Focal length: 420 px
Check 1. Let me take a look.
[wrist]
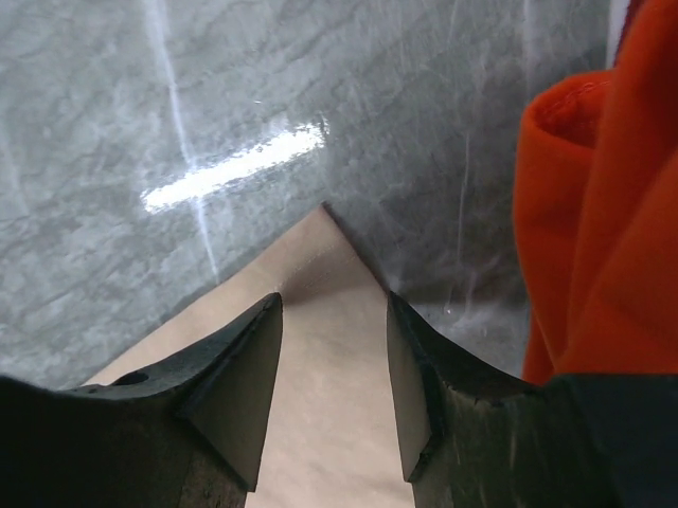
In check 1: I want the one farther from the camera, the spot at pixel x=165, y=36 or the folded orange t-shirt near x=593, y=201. the spot at pixel x=165, y=36
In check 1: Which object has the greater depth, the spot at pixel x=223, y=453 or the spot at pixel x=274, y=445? the spot at pixel x=274, y=445
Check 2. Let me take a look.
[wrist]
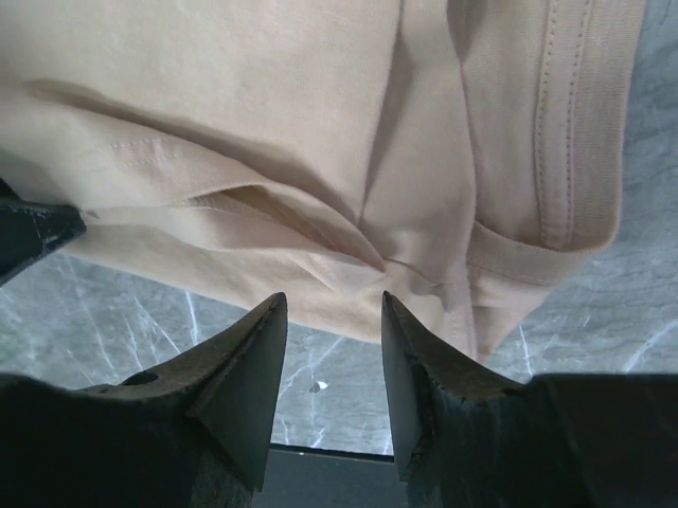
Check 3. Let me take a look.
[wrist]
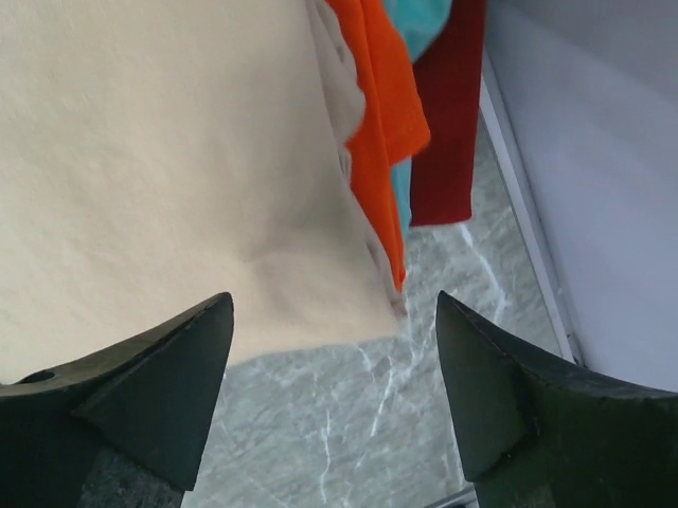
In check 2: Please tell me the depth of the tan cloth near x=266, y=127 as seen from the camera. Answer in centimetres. roughly 15 centimetres
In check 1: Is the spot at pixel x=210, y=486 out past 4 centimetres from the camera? yes
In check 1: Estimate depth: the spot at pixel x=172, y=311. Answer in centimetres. roughly 18 centimetres
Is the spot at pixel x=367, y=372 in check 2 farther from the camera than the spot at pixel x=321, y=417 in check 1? yes
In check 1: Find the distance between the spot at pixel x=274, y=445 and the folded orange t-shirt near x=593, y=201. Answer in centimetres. roughly 18 centimetres
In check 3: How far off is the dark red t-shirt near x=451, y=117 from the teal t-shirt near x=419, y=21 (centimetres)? roughly 5 centimetres
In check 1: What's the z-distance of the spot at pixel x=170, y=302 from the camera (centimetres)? roughly 17 centimetres
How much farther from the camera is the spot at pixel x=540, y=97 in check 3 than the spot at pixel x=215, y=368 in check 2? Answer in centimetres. 15 centimetres
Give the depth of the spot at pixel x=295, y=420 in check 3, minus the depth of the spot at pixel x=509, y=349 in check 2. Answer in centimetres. 18 centimetres
